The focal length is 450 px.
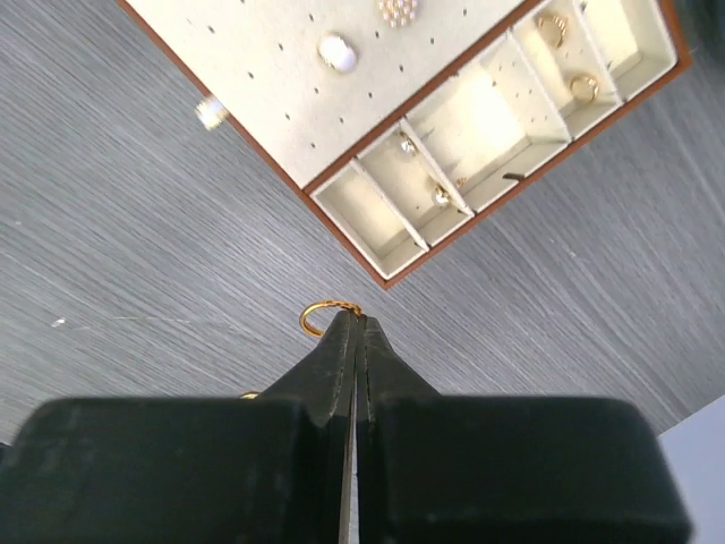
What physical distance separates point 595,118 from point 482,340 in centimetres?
13.2

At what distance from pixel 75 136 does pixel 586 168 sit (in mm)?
231

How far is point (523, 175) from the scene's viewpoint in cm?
19.1

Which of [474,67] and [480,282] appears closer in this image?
[474,67]

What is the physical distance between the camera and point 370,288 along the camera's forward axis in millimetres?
234

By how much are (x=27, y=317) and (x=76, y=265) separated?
42mm

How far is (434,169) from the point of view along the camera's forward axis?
184mm

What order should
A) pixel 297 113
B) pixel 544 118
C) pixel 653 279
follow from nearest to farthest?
pixel 297 113, pixel 544 118, pixel 653 279

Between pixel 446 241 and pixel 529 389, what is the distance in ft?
0.46

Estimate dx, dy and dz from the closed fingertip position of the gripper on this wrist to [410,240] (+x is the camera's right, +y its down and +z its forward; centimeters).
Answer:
(2.5, -3.3, 6.4)

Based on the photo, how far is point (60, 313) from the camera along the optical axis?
22.1 centimetres

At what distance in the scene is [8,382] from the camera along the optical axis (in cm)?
23.6

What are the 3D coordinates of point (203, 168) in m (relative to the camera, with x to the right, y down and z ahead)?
(-0.071, -0.046, 0.195)

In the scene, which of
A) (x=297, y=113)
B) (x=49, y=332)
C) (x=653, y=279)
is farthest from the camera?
(x=653, y=279)

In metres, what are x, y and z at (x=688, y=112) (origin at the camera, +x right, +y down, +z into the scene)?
(0.154, -0.075, 0.208)

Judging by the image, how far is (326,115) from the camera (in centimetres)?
16.8

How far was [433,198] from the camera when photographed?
0.20m

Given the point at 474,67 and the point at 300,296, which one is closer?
the point at 474,67

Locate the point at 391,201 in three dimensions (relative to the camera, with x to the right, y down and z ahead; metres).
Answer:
(0.012, -0.030, 0.190)

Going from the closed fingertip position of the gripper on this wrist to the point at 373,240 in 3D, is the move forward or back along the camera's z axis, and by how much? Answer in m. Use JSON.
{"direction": "forward", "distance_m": 0.067}

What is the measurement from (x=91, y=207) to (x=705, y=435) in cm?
41.3

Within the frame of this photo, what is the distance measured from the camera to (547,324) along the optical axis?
0.26 metres

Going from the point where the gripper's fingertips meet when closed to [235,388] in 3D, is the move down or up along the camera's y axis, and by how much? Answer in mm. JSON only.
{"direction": "down", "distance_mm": 49}

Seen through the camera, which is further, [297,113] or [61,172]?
[61,172]

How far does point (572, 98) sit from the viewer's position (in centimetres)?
19.0

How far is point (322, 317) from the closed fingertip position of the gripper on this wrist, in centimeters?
9.3

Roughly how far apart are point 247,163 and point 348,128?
0.173 ft
